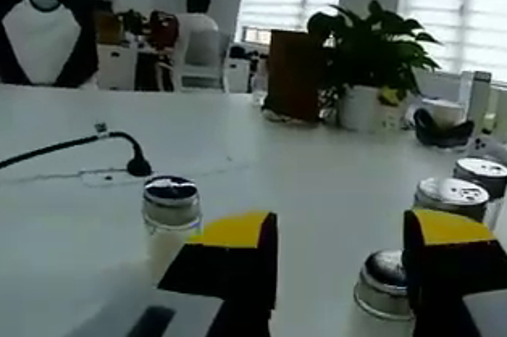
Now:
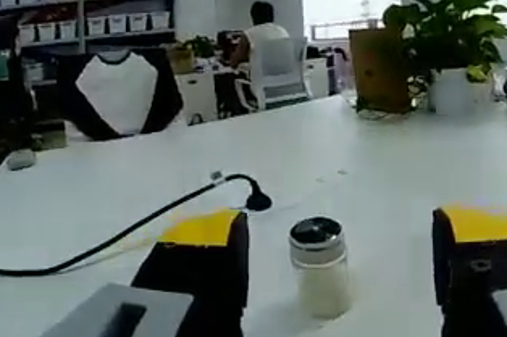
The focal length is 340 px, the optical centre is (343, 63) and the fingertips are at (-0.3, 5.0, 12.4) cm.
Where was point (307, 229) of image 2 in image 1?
[163, 186]
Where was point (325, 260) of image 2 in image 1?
[176, 222]
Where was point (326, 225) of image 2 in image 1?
[182, 186]
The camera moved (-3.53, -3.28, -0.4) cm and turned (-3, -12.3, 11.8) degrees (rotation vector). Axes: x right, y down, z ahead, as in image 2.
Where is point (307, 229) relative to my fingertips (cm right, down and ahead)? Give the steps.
Match in image 1: (163, 186)
Lens distortion: too large to triangulate
Estimated depth ≈ 24.6 cm
Right of the camera ≈ -2.9 cm
Down from the camera ≈ 13.2 cm
From the fingertips = (right, down, depth) - fingertips = (-2.9, 13.2, 24.6) - (-0.3, 5.0, 12.4) = (-2.6, 8.2, 12.2) cm
Between the fingers? no
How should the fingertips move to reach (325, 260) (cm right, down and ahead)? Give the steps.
Match in image 1: (176, 222)
Lens distortion: large, but it has little effect on this depth
Corrected for the turn = (176, 222) rotated by (3, 12.3, -11.8) degrees = (291, 212)
Shift in y = 212 - 260 = -48 px
Pixels from centre = 212 - 63 = 149 px
Depth = (focal length × move down - pixels from centre × move ahead) / shift = (340 × (-3.28) - 149 × (-0.4)) / (-48) = (-1115.2 - (-59.6)) / (-48) = -1055.6 / (-48) = 22.0 cm
Right of the camera ≈ -1.4 cm
Down from the camera ≈ 14.5 cm
From the fingertips = (right, down, depth) - fingertips = (-1.4, 14.5, 22.0) - (-0.3, 5.0, 12.4) = (-1.1, 9.5, 9.6) cm
Between the fingers? no
